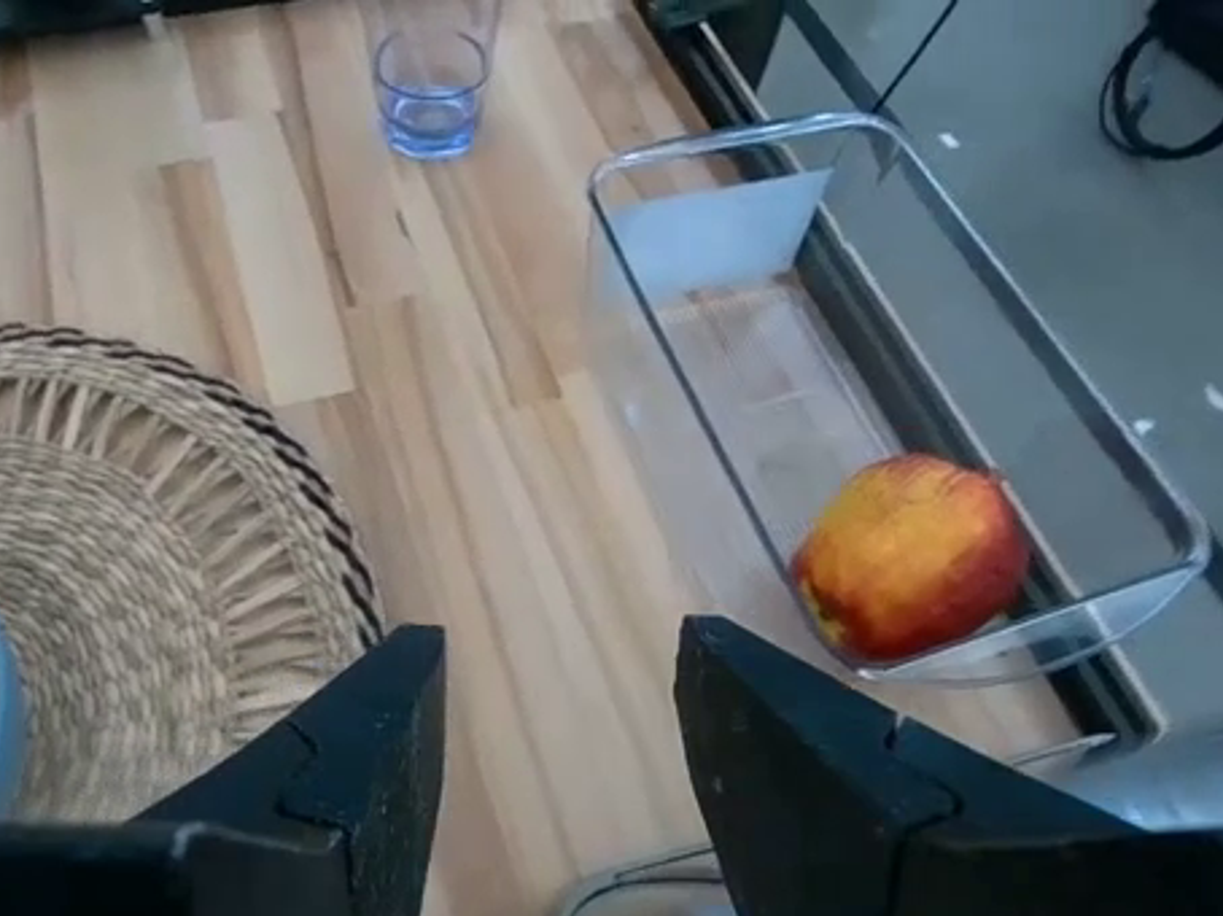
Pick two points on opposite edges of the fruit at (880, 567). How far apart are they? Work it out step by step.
Actual size ≈ 8.2 cm
Edges: (807, 602), (1008, 509)
Apparent size = √((1008 - 807)² + (602 - 509)²) = 221 px
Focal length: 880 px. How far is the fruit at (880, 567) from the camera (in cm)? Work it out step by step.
Depth = focal length · actual size / apparent size = 880 · 8.2 / 221 = 32.7 cm
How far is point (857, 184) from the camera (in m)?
0.420
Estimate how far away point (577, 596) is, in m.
0.383
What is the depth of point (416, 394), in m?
0.425
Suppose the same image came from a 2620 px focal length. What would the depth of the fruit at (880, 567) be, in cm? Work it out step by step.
Depth = focal length · actual size / apparent size = 2620 · 8.2 / 221 = 97.2 cm
